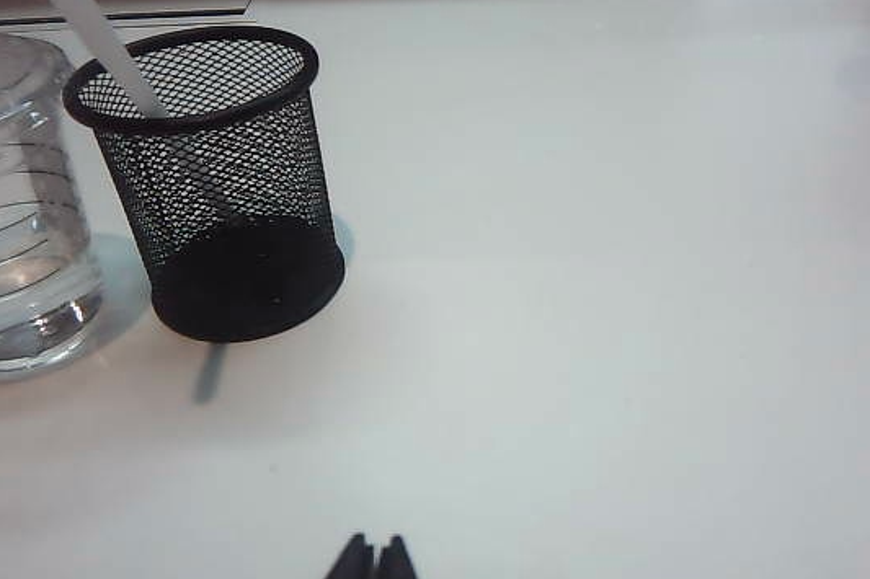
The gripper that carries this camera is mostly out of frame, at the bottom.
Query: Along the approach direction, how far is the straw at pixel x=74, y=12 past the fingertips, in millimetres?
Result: 162 millimetres in the pointing direction.
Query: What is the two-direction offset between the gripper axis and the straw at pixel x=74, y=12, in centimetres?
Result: Move the gripper 10.4 centimetres left and 3.4 centimetres up.
